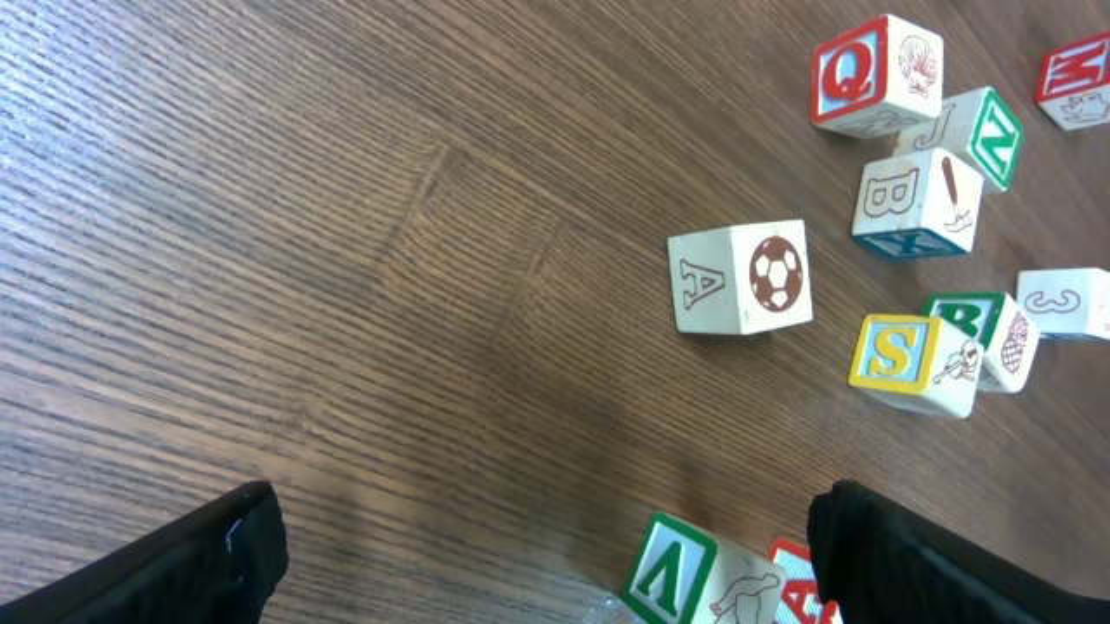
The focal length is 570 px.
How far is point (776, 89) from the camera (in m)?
0.20
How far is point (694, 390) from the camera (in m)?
0.18
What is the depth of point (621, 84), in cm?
17.2
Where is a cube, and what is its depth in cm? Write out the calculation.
Location: (739, 276)
Edges: (669, 287), (809, 273)
Size in the image = √((809 − 669)² + (287 − 273)²) = 141 px
True size ≈ 4.1 cm
Depth = focal length × true size ÷ size in the image = 570 × 4.1 ÷ 141 = 16.6 cm
